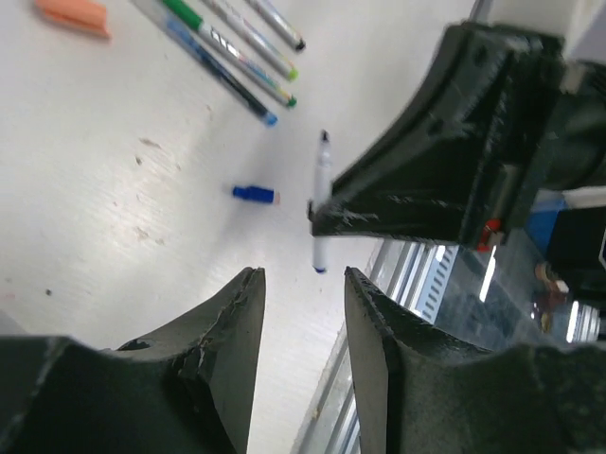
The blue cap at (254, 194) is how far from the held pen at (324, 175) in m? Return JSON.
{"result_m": 0.13}
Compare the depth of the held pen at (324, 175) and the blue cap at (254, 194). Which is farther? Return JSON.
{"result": "blue cap"}
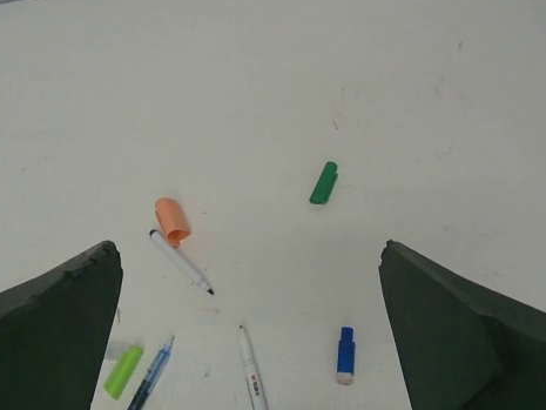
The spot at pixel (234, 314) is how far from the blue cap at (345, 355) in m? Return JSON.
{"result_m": 0.10}
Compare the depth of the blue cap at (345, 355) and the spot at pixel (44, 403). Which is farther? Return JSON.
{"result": "blue cap at (345, 355)"}
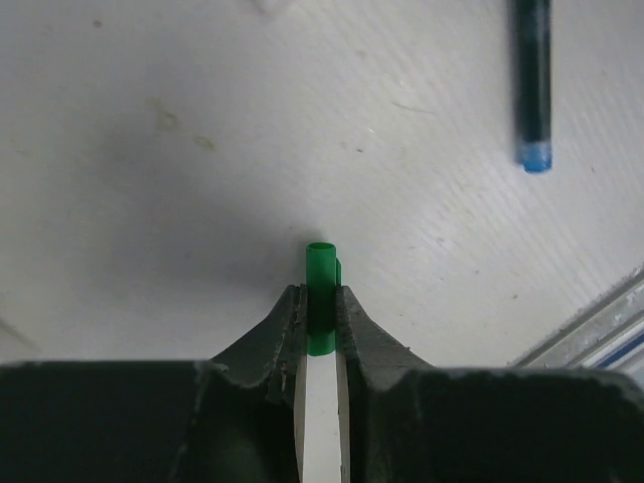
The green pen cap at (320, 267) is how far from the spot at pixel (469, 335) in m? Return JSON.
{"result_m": 0.10}
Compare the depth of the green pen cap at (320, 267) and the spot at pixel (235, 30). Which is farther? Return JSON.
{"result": "green pen cap at (320, 267)"}
